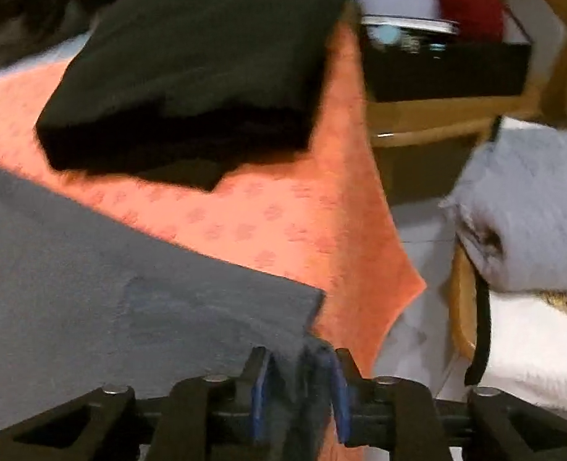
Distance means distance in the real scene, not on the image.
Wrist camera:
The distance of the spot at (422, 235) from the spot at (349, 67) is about 828 mm.
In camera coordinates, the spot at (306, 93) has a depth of 226 mm.
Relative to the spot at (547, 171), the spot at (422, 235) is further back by 583 mm.
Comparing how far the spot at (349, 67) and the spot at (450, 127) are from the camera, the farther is the spot at (450, 127).
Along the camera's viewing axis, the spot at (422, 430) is 71 mm out.
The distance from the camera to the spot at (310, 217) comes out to 245 mm.
